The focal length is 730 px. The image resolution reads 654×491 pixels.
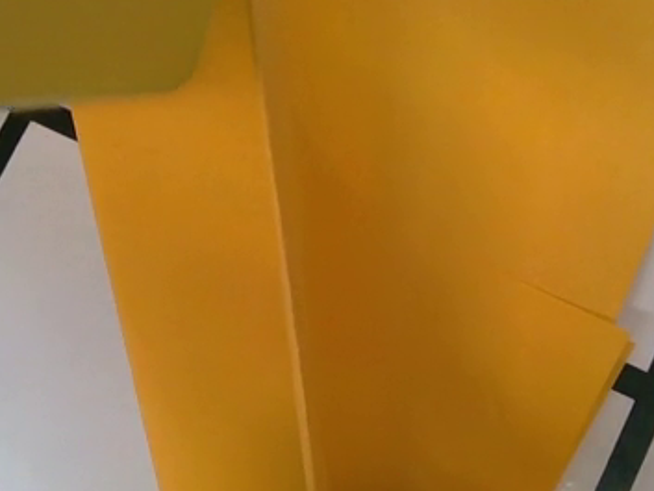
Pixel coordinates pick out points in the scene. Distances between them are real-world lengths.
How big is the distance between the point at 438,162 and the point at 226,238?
0.100ft

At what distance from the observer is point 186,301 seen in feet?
0.333

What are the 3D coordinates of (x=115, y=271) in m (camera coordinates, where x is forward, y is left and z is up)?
(0.105, 0.030, -0.004)

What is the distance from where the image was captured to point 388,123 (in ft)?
0.323

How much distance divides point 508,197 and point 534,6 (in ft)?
0.086

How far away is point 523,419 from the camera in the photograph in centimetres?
9.1

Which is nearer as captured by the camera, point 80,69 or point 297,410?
point 80,69

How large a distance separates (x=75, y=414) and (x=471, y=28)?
0.250 feet

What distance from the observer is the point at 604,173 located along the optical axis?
9.5cm

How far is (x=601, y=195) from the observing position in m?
0.095

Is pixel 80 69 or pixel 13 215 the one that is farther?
pixel 13 215

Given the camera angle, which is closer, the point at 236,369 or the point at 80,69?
the point at 80,69

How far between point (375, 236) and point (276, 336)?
0.019 m

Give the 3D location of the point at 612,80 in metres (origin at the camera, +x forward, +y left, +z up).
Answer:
(0.097, -0.038, 0.022)

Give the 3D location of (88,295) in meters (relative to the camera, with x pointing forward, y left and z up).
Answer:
(0.106, 0.035, -0.007)

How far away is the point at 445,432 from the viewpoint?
9.1 centimetres

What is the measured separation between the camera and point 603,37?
9.7cm

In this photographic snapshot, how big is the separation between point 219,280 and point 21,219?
0.033 metres

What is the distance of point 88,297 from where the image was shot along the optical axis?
10.6 cm

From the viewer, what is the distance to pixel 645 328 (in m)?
0.094

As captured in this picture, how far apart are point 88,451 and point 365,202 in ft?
0.170
